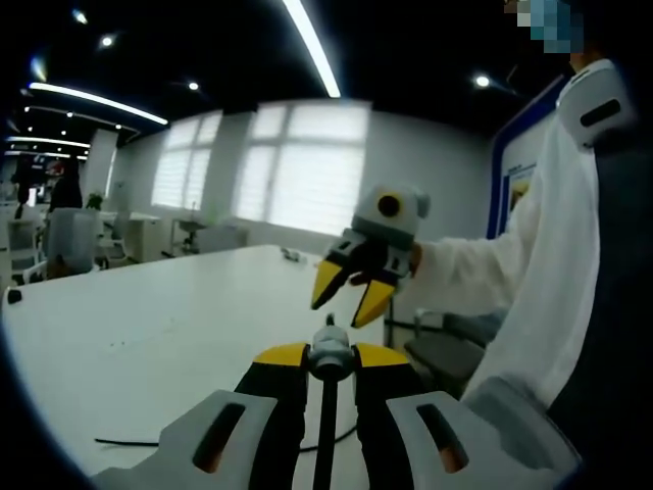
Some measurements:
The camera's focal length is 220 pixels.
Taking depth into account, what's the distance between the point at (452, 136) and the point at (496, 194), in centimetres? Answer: Roughly 88.0 centimetres in a straight line.
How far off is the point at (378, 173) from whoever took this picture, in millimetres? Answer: 2353 millimetres, roughly.
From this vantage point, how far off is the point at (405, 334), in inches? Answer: I'd estimate 92.4 inches.
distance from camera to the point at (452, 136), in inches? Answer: The depth is 82.0 inches.
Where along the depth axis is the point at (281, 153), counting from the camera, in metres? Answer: Close to 2.594 metres.
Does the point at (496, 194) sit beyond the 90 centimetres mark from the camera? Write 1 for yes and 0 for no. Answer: 1
